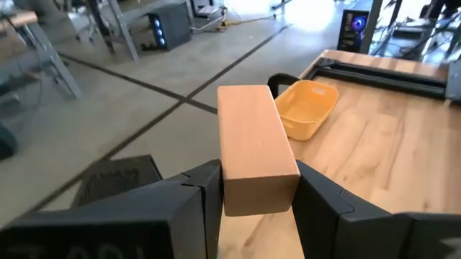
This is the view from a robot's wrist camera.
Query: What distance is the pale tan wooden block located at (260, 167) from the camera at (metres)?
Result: 0.090 m
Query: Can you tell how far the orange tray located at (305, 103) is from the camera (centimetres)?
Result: 57.6 cm
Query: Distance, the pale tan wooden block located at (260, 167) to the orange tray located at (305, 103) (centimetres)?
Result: 52.1 cm
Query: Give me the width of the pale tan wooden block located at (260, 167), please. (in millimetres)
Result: 28 mm
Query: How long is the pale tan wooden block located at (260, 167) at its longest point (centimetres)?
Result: 6.5 cm
